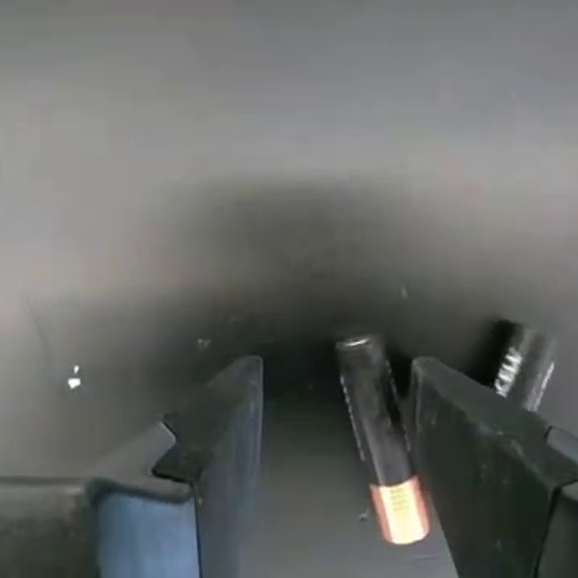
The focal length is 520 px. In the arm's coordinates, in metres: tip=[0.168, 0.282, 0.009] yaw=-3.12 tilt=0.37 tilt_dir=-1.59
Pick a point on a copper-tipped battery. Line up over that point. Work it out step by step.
Copper-tipped battery: at (373, 437)
Where the gripper would land: (337, 384)
Gap right in the image ≈ 0.007 m
Gap up in the image ≈ -0.010 m
Image right, in the arm's axes = (cos(yaw), sin(yaw)) = (cos(-3.12), sin(-3.12)) = (-1.000, -0.022)
Image up, in the arm's axes = (-sin(yaw), cos(yaw)) = (0.022, -1.000)
Move = gap right × image right + gap up × image up = 0.007 × (-1.000, -0.022) + (-0.010) × (0.022, -1.000) = (-0.007, 0.010) m
Goal = tip + move = (0.168, 0.282) + (-0.007, 0.010) = (0.161, 0.292) m
Length of the move = √((-0.007)² + 0.010²) = 0.012 m
Lined up before the move (within 0.02 m)? 0.012 < 0.02, so yes
